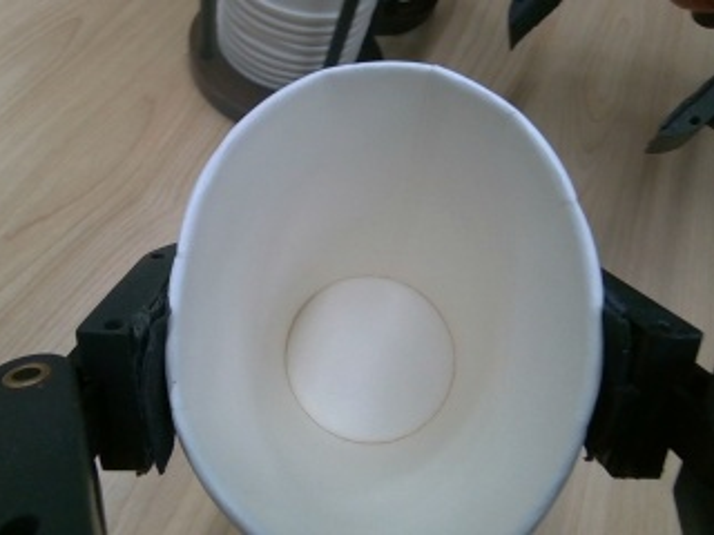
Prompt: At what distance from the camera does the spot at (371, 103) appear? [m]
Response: 0.089 metres.

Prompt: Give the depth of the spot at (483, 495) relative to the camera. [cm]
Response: 7.7 centimetres.

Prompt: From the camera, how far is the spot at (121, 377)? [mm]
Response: 65 millimetres.

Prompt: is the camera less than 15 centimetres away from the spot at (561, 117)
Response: No.

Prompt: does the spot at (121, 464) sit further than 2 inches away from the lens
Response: Yes.

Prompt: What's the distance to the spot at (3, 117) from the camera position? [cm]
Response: 20.9 centimetres.

